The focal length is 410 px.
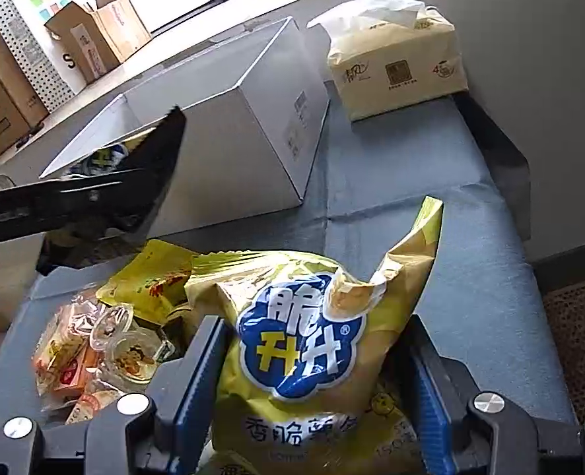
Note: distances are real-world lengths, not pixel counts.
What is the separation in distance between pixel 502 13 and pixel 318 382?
0.548 meters

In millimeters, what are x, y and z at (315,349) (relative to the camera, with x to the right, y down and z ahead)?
(5, 27, 96)

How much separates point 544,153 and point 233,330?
2.115ft

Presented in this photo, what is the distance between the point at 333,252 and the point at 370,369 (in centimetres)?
20.5

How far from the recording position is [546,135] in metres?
0.540

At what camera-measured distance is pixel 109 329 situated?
0.297m

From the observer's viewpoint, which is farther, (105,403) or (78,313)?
(78,313)

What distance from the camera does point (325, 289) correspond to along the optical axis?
0.359 ft

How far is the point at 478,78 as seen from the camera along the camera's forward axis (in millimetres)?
501

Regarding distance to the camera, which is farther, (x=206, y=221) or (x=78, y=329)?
(x=206, y=221)

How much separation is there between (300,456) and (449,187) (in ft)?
0.829

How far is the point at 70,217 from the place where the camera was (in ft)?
0.503

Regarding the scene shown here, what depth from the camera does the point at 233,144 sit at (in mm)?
320

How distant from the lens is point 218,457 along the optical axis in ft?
0.307

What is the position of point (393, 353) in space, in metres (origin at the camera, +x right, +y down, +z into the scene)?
(0.027, 0.031, 0.103)

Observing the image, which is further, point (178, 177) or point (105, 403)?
point (178, 177)

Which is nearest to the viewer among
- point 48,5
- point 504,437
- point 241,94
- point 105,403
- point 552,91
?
point 504,437

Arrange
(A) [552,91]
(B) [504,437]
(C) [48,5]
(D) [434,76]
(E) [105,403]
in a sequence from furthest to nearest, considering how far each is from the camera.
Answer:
1. (C) [48,5]
2. (A) [552,91]
3. (D) [434,76]
4. (E) [105,403]
5. (B) [504,437]

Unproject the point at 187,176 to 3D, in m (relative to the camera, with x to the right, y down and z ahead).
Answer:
(-0.095, -0.054, 0.354)

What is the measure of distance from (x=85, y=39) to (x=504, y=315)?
3.384 feet

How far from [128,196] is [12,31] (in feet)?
3.169

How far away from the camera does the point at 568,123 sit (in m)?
0.518

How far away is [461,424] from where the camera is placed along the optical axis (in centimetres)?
6.9
